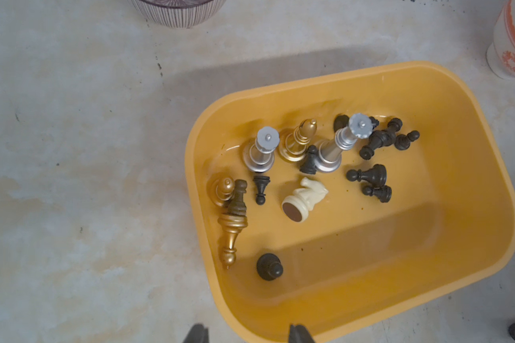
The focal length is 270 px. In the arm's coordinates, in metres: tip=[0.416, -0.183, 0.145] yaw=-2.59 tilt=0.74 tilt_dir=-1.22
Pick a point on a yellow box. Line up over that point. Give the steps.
Yellow box: at (371, 257)
Spot straight below the gripper: (219, 299)
Offset right in the picture ≈ 0.143 m
Offset up in the picture ≈ 0.021 m
Picture right, in the arm's axes = (cos(yaw), sin(yaw)) = (cos(-2.59), sin(-2.59)) = (-0.852, -0.524)
Picture up, in the arm's axes = (-sin(yaw), cos(yaw)) = (0.524, -0.852)
Move = offset right · picture right + offset up · picture up = 0.143 · (-0.852, -0.524) + 0.021 · (0.524, -0.852) = (-0.111, -0.093) m
New position = tip + move = (0.416, -0.183) + (-0.111, -0.093) = (0.305, -0.276) m
Distance to move = √((-0.111)² + (-0.093)²) = 0.145 m
Already lined up (within 0.02 m)? 0.145 ≥ 0.02, so no
